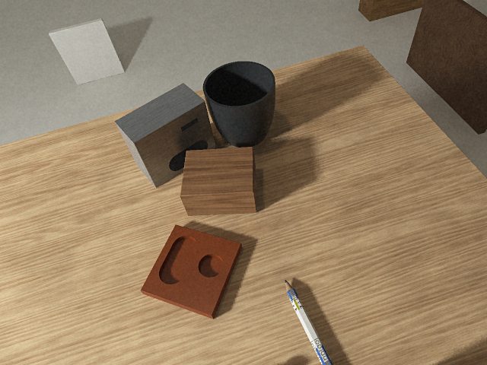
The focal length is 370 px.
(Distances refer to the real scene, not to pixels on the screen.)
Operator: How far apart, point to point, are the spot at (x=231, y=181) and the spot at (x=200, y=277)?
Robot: About 100 mm.
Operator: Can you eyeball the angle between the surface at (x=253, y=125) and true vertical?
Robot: About 5 degrees.
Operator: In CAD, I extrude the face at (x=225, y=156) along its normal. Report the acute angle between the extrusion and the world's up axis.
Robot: About 0 degrees.
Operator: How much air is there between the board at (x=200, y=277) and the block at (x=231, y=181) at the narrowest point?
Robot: About 18 mm.
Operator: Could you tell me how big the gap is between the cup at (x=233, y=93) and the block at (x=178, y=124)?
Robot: About 5 mm.
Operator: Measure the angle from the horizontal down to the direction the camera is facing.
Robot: About 53 degrees.
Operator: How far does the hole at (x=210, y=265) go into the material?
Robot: About 6 mm.
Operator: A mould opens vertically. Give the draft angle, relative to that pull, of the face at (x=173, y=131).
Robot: About 0 degrees.
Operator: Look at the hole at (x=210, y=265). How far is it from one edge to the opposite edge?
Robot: About 24 mm.
